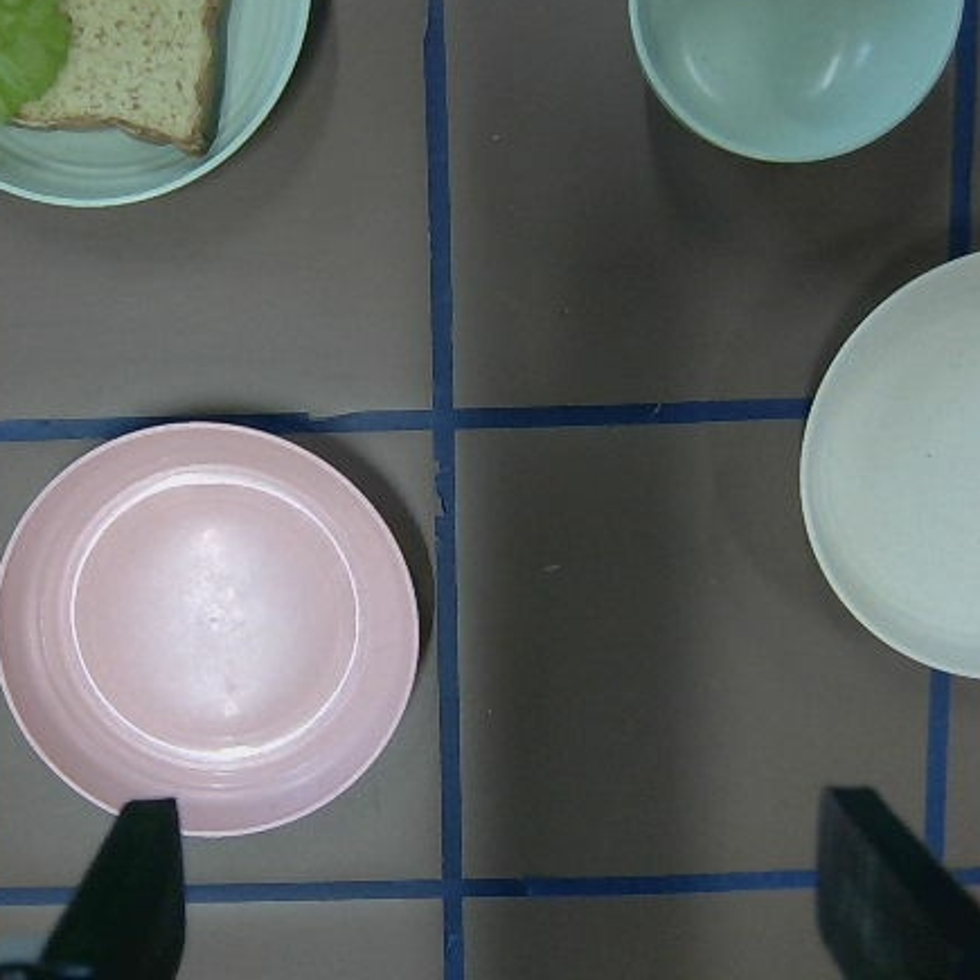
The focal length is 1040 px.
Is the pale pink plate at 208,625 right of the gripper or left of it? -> left
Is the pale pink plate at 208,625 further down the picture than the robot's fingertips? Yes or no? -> no
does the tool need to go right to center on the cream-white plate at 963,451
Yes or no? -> yes
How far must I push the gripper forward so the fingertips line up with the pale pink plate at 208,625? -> roughly 0.351 m
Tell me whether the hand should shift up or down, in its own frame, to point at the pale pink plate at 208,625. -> down
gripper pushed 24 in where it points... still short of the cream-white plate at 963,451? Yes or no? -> no
